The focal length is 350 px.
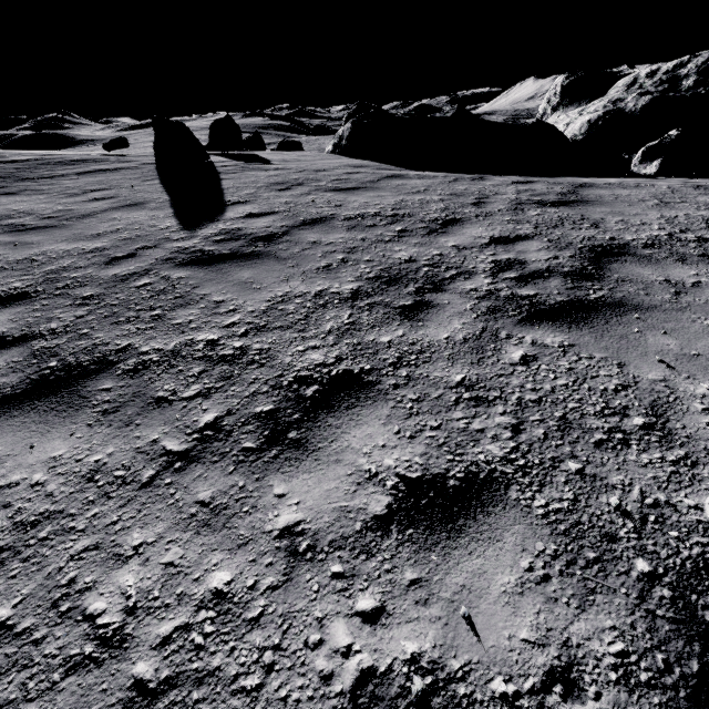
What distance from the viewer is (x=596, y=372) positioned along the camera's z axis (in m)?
2.56

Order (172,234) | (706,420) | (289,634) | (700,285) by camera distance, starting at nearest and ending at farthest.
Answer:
(289,634), (706,420), (700,285), (172,234)

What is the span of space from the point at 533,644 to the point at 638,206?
278 inches

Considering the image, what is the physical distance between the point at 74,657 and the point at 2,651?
0.30m

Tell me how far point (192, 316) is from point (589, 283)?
4.08 m

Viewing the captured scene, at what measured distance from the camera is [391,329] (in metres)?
3.15

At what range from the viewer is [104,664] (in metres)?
1.35

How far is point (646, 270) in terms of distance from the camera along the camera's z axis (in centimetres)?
385

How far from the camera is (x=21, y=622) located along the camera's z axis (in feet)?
4.84

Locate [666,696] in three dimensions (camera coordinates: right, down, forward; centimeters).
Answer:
(106, 117, 121)

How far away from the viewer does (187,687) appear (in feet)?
4.22

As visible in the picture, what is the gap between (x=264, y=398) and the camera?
2.51m

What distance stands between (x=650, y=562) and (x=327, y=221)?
217 inches

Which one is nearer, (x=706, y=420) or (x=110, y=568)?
(x=110, y=568)

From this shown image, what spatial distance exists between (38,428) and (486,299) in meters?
3.76

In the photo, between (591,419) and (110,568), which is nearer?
(110,568)

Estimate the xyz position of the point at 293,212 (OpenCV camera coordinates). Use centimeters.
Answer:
(-109, -251, 626)

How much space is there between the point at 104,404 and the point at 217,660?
1.91m

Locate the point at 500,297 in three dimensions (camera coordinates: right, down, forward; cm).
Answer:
(145, -57, 353)

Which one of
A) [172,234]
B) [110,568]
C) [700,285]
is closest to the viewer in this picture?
[110,568]

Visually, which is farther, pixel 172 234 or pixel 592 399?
pixel 172 234

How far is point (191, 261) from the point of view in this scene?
4.64 meters

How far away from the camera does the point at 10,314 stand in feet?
12.2
